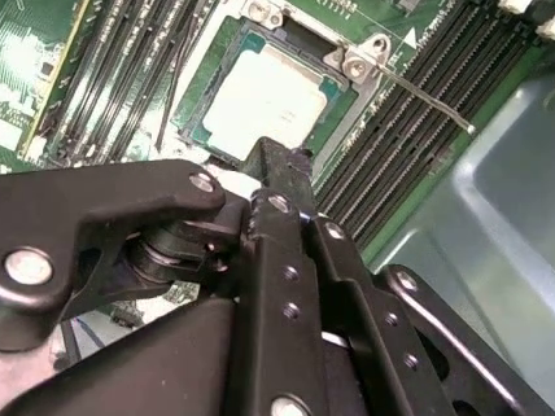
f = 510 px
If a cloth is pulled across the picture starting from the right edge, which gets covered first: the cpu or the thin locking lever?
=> the thin locking lever
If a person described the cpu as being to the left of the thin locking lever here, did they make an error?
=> no
